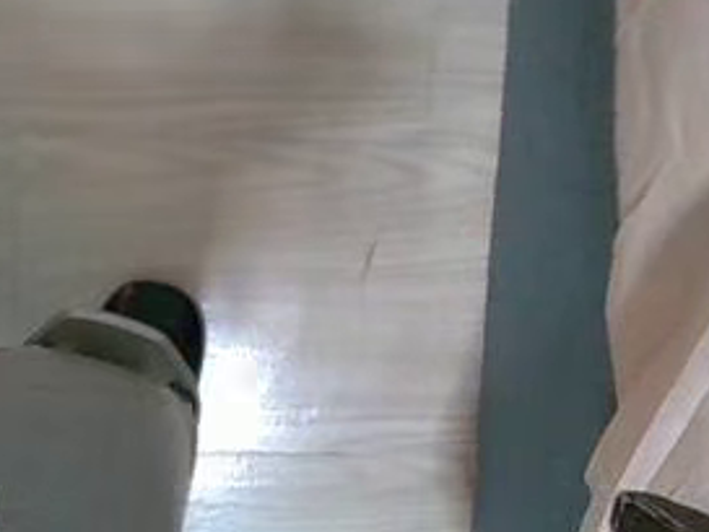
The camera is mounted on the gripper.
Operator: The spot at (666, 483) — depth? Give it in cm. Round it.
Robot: Around 32 cm
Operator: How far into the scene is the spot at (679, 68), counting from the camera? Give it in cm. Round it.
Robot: Around 38 cm
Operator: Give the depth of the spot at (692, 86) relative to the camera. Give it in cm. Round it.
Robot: Around 37 cm
